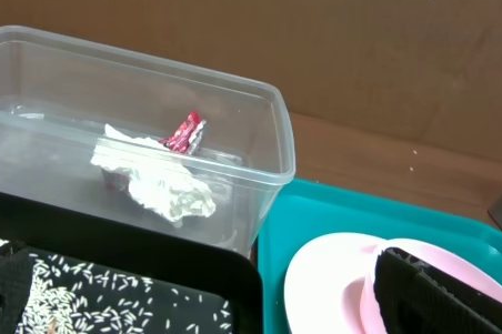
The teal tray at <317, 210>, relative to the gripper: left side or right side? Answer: Right
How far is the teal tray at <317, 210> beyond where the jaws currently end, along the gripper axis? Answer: 250 mm
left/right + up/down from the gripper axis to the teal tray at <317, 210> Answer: Right: 123 mm, down: 177 mm
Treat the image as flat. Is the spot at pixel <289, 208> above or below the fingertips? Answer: Above
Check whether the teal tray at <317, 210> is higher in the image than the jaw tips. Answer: Yes
